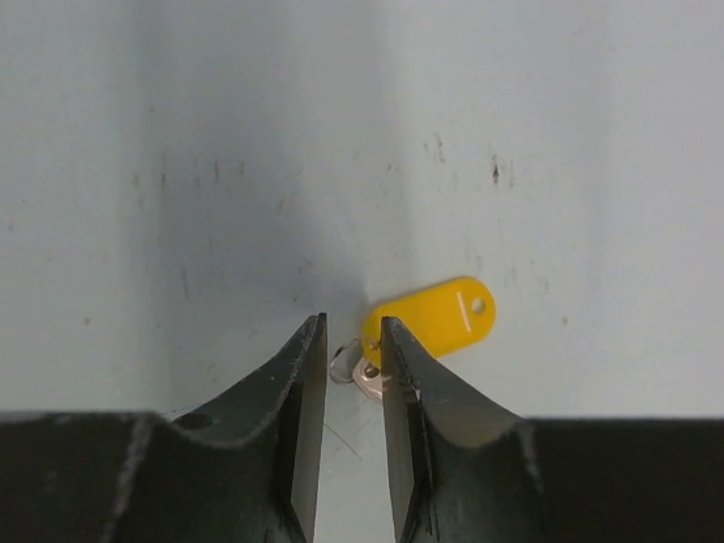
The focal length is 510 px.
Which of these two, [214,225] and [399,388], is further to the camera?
[214,225]

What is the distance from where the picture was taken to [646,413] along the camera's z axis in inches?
8.14

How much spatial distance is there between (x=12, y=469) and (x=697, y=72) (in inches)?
9.67

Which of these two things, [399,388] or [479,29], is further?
[479,29]

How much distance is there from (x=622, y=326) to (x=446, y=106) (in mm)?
111

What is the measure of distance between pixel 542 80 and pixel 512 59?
0.01 m

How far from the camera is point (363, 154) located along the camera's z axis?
160 millimetres

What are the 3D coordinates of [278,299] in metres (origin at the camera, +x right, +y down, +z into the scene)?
(-0.026, 0.009, 0.156)

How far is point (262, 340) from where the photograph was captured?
0.15 meters

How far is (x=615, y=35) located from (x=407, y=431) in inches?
7.10

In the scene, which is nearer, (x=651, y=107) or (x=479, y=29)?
(x=479, y=29)

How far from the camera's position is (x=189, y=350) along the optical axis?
0.15 m

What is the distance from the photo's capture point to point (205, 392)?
151 mm

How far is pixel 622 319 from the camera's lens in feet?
0.65

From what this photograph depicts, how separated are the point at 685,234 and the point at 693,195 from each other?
16 mm

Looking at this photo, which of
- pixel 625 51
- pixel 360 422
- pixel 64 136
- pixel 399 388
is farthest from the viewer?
pixel 625 51

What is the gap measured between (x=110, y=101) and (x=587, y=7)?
0.16 m

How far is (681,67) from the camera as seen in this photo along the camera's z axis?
0.647ft

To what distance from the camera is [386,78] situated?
16.0 cm

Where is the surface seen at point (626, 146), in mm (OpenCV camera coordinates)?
(100, -47, 192)

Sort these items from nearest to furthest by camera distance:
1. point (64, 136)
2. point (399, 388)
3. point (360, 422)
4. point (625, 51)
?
1. point (399, 388)
2. point (64, 136)
3. point (360, 422)
4. point (625, 51)

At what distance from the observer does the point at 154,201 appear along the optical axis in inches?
5.61

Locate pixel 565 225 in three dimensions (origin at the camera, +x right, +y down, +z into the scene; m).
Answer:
(0.074, -0.017, 0.187)
